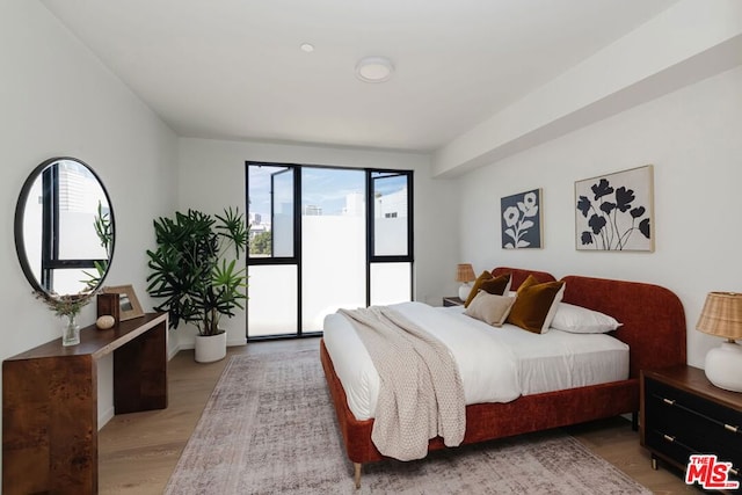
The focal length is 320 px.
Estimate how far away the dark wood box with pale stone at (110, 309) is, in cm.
233.8
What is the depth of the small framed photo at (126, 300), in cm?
260.9
